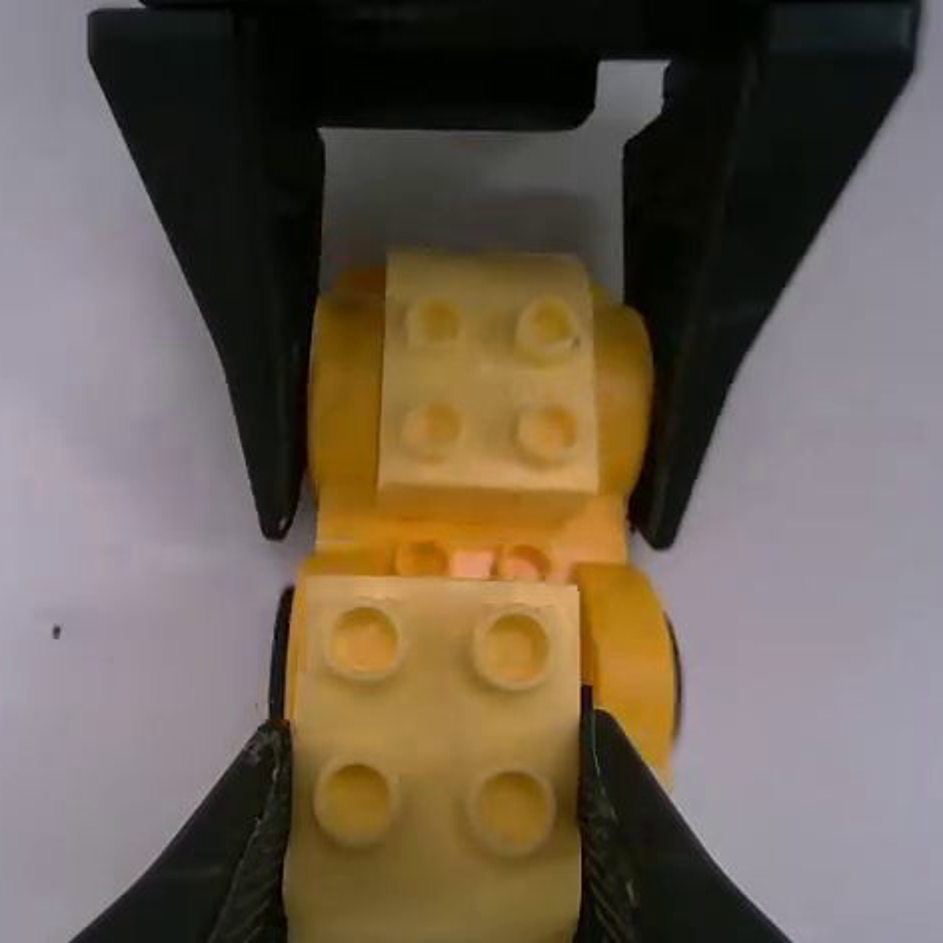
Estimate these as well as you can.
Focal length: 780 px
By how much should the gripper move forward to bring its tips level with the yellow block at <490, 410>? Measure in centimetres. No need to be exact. about 4 cm
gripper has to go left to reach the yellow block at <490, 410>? nope
